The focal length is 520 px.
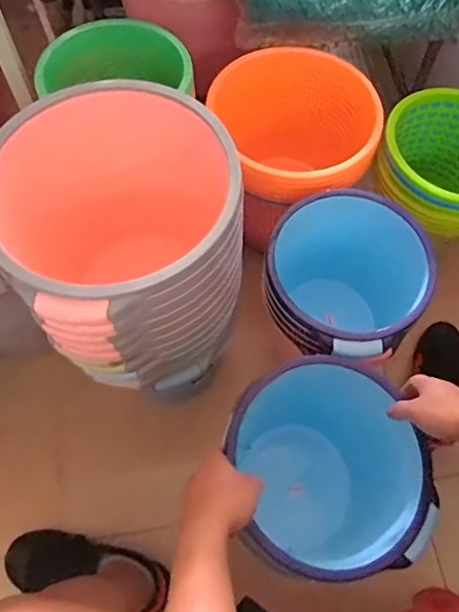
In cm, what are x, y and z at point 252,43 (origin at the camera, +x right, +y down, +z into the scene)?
(4.1, -48.1, 90.3)

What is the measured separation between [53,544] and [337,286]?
0.632 meters

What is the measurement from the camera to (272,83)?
0.902 metres

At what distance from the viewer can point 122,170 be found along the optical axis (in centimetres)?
64.0

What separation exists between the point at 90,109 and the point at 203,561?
1.566 ft

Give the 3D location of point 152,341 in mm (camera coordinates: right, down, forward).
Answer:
(-81, 36, 573)

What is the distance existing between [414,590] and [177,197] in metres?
0.735

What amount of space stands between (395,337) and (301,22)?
22.34 inches

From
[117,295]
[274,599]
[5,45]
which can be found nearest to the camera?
[117,295]

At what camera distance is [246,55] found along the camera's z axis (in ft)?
2.939

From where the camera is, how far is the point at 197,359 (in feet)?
2.276

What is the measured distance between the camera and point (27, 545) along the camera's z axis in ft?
2.952

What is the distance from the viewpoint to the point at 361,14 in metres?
0.843

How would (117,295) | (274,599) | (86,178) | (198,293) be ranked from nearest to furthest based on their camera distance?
1. (117,295)
2. (198,293)
3. (86,178)
4. (274,599)

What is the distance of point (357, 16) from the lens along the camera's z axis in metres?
0.847

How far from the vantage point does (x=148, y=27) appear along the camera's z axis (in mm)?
812

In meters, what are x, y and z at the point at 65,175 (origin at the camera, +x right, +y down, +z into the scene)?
(-0.194, -0.156, 0.619)

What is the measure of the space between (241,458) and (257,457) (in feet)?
0.093

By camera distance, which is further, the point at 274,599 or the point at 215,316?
the point at 274,599

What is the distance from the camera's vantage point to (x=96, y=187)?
63.9 centimetres

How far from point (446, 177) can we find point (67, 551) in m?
0.944

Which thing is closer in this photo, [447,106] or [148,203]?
[148,203]

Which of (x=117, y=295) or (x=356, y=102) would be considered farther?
(x=356, y=102)
